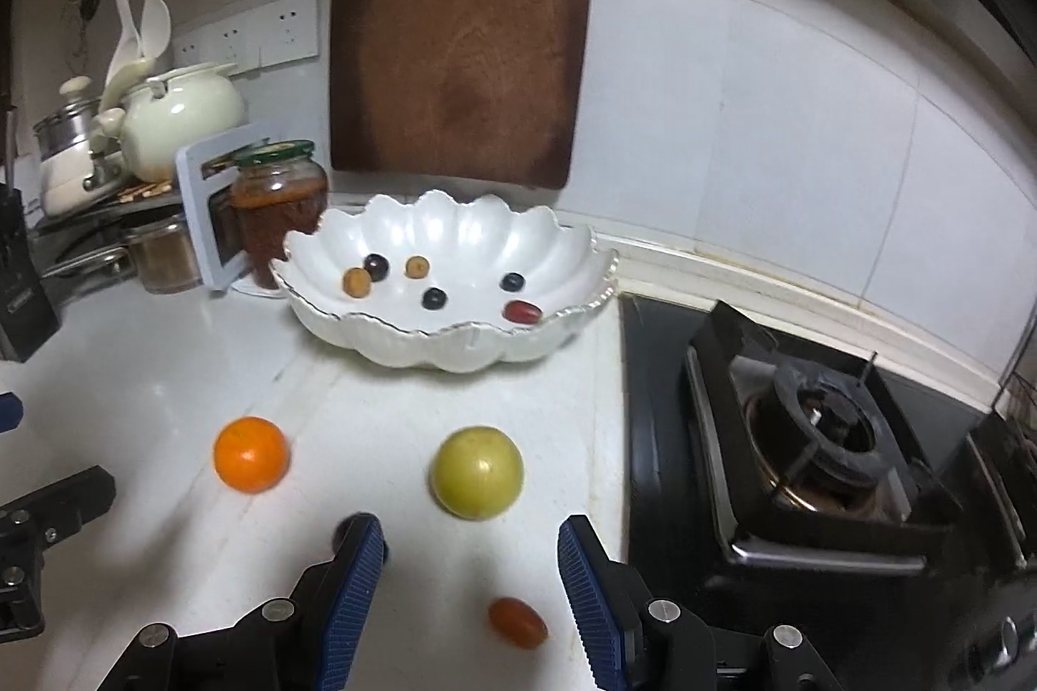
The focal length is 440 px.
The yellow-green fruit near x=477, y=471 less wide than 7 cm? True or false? True.
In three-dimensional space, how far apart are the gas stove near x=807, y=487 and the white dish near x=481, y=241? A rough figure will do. My estimate is 38 cm.
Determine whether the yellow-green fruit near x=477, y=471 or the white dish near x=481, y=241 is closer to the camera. That would be the yellow-green fruit.
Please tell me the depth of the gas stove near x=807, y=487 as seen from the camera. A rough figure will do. That's 22 cm.
